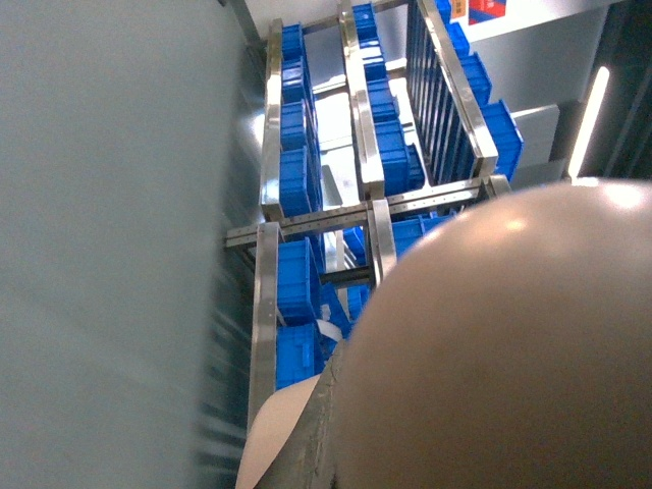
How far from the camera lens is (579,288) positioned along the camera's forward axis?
0.052m

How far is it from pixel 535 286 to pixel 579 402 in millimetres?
15

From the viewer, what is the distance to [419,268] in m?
0.065

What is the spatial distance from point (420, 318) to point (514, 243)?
17mm

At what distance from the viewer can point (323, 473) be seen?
0.068 meters

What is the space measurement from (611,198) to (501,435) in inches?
1.51

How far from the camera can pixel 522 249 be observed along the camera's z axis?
0.058m

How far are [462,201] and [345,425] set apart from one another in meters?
1.978

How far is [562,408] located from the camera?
1.89 inches

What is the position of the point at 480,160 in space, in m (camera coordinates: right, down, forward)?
(0.666, -0.425, 1.875)

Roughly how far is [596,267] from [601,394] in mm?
16

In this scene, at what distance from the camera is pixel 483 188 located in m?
1.812

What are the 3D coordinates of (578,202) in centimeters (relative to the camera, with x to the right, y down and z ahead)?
(3.6, -0.7, 6.0)

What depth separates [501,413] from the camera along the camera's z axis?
5.0cm

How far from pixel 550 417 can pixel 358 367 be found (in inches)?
1.09

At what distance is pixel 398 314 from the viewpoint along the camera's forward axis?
0.062m

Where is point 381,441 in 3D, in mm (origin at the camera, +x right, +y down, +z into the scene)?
(6, 27, 57)

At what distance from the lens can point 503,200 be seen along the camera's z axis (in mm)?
68
